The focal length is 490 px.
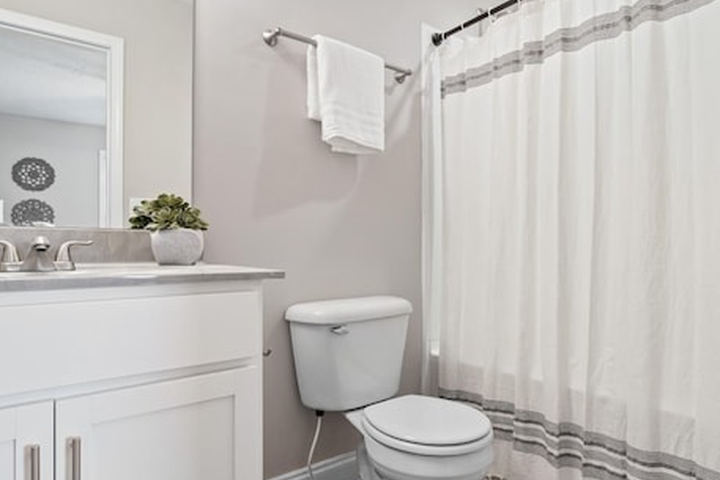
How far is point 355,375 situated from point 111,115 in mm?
1133

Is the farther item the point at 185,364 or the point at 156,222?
the point at 156,222

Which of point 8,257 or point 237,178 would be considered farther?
point 237,178

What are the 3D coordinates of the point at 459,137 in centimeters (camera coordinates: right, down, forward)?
(43, -44, 210)

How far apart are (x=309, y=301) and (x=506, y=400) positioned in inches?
33.7

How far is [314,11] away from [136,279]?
1306mm

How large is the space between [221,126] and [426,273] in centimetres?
108

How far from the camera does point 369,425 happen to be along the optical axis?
1.49 metres

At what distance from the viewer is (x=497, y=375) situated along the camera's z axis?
6.20 ft

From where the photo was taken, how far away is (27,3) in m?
1.37

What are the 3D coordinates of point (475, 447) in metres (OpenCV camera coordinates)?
(0.32, 0.59, 1.34)

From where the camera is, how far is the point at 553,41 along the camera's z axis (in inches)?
67.6

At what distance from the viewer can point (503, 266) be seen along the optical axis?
6.16ft

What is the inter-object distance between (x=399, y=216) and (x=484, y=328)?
1.95 feet

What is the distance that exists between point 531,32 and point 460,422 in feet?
4.61

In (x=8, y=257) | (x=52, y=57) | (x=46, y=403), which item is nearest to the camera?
(x=46, y=403)

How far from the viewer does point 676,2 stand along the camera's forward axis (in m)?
1.43

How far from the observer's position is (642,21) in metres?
1.48

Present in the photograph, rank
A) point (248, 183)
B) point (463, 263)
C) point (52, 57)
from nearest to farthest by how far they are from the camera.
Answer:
1. point (52, 57)
2. point (248, 183)
3. point (463, 263)

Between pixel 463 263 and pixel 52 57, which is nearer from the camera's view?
pixel 52 57

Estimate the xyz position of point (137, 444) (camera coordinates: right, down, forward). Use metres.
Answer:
(-0.46, 0.42, 1.01)

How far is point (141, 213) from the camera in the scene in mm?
1452

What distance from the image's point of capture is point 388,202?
208cm
